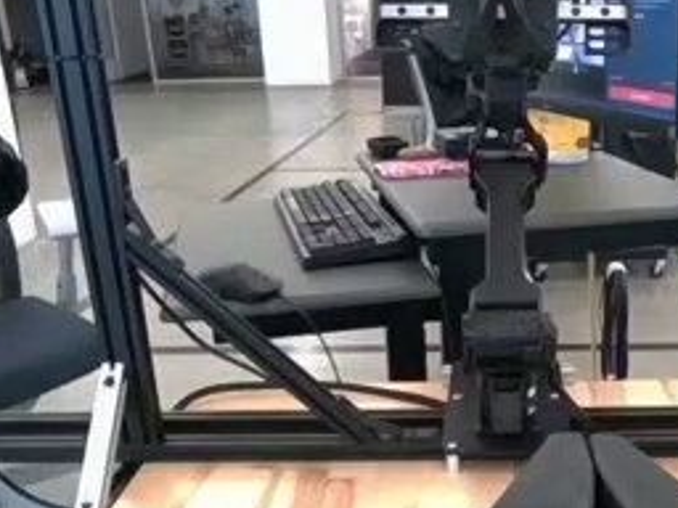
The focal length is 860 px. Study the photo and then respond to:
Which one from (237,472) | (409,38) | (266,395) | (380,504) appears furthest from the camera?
(266,395)

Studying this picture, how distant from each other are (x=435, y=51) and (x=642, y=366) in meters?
2.626

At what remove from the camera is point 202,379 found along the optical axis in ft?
3.593

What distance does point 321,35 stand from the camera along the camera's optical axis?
572.3cm

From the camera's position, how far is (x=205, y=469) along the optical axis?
0.864m

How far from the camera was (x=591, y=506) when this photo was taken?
0.259 ft

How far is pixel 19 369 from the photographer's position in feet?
6.681

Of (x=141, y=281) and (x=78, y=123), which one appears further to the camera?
(x=141, y=281)

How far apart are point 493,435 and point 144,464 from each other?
1.138 ft

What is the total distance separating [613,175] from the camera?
1.413 meters

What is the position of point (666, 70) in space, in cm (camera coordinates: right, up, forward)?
(38.7, 22.1, 98.8)

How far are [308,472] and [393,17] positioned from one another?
435 mm

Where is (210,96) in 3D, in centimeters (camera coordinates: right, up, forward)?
(-77.7, 99.0, 583.7)

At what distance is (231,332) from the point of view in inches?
32.85

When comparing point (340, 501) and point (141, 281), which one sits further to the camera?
point (141, 281)

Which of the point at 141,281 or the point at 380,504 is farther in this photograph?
the point at 141,281

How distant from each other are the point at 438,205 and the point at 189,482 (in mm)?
580

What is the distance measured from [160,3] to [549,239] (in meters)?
5.033

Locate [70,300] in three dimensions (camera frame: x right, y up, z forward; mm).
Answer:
(-685, -128, 2425)

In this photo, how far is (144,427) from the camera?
0.887m

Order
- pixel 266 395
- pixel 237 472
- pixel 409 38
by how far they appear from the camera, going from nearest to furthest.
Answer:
1. pixel 409 38
2. pixel 237 472
3. pixel 266 395

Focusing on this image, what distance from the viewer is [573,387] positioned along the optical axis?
95.1 centimetres

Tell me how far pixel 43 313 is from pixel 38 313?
1.4 cm
